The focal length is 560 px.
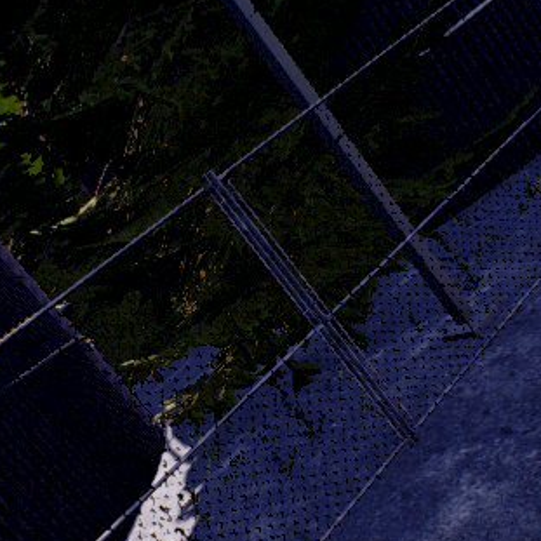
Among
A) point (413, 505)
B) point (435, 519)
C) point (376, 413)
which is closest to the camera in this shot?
point (435, 519)

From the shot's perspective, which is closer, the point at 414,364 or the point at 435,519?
the point at 435,519

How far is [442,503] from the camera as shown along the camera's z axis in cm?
425

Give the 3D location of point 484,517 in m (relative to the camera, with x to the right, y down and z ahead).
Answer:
(1.51, 1.77, 3.86)

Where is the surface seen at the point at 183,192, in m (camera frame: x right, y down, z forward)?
(-1.34, -1.11, 8.54)

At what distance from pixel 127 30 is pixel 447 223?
714cm

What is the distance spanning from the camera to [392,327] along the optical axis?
858 centimetres

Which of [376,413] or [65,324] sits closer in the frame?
[376,413]

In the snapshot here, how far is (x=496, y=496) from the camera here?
156 inches

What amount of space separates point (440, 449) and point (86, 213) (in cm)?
777

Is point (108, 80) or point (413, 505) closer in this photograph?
point (413, 505)

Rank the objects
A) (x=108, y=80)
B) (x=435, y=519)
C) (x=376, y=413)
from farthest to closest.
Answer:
(x=108, y=80)
(x=376, y=413)
(x=435, y=519)

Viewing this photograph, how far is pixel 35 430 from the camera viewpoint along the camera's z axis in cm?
811

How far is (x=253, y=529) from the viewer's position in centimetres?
577

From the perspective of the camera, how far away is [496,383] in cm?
531

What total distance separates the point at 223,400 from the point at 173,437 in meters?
3.24

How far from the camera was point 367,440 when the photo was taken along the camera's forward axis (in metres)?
5.89

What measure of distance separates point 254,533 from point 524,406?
299 cm

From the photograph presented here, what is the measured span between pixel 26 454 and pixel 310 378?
4.48 meters

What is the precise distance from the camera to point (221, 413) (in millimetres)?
8964

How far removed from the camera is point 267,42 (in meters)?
6.33

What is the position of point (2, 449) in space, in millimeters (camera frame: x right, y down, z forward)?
(-3817, 2565, 7406)

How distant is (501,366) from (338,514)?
7.16ft
